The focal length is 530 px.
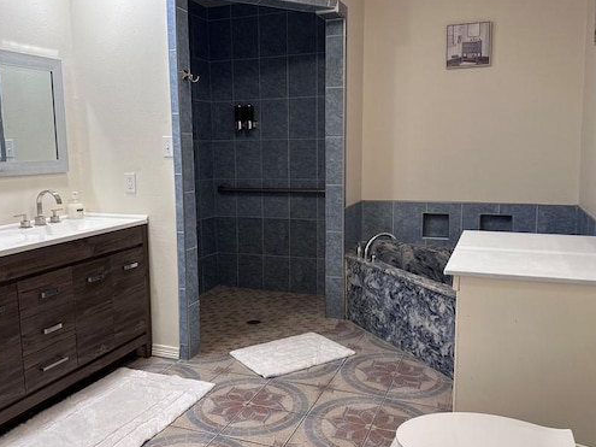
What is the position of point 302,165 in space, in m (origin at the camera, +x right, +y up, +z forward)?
(0.04, 0.47, 4.31)

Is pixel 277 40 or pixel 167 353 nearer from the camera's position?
pixel 167 353

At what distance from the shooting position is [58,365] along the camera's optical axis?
246 cm

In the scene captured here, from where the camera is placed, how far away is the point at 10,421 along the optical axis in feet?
7.48

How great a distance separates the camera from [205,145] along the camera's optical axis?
4.51 m

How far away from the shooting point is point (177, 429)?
2.32 meters

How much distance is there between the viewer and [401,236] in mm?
4041

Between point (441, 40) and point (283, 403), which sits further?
point (441, 40)

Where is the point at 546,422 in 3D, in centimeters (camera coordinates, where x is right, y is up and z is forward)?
(87, -70, 192)

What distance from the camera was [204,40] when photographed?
4373 mm

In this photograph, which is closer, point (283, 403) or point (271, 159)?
point (283, 403)

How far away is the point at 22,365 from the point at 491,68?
3.36 metres

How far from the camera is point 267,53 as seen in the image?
4.26 meters

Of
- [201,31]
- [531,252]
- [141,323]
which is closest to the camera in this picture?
[531,252]

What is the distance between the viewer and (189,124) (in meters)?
2.91

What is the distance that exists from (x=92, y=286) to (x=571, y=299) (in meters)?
2.11

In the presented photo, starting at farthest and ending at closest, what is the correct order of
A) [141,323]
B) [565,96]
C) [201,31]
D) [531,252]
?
[201,31] → [565,96] → [141,323] → [531,252]

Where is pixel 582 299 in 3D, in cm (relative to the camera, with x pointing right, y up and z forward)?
(95, -25, 183)

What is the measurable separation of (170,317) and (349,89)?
74.3 inches

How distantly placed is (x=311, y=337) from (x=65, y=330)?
1.50m

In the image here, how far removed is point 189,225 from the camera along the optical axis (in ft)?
9.76

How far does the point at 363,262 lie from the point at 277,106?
1558mm

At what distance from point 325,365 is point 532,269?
1.39 meters
